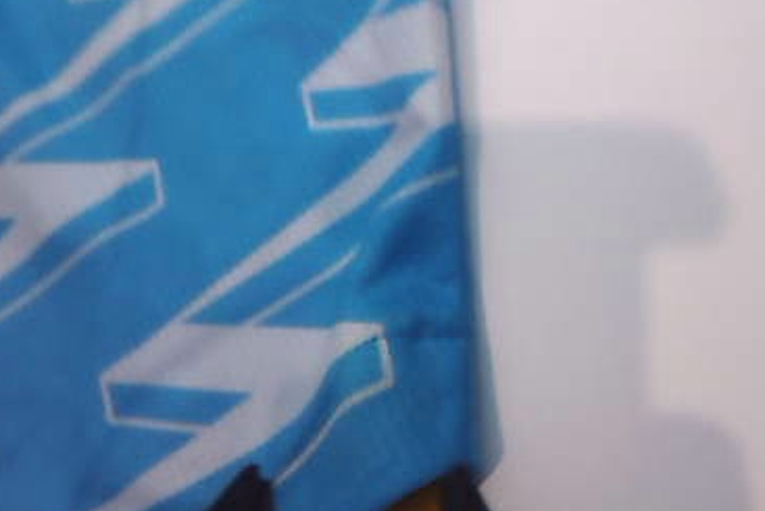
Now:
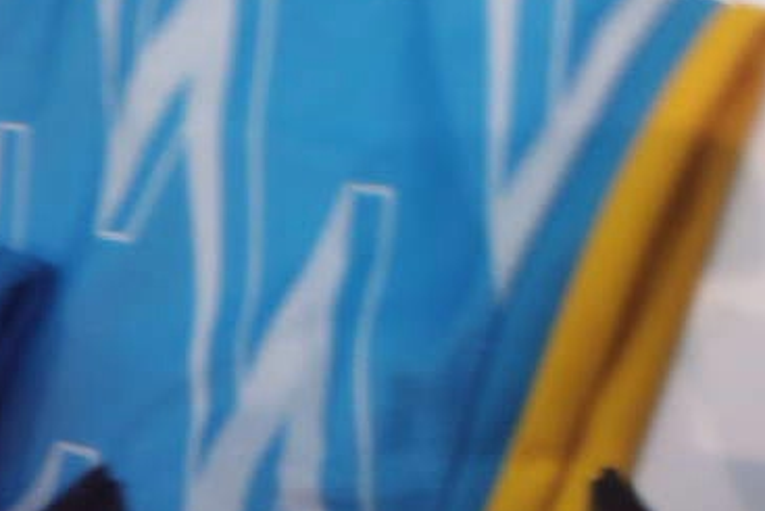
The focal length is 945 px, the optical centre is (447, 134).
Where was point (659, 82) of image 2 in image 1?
out of view
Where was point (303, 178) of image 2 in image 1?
out of view
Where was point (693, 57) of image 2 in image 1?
out of view
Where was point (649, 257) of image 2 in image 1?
out of view
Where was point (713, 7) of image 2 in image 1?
out of view
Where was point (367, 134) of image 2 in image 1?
out of view
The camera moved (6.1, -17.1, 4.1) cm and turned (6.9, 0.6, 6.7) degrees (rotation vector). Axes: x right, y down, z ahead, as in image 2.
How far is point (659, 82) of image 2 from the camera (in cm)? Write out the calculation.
Match in image 1: out of view, so can't triangulate
Estimated depth ≈ 18.5 cm
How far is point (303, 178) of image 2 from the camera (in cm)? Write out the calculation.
Match in image 1: out of view, so can't triangulate
Estimated depth ≈ 21.7 cm
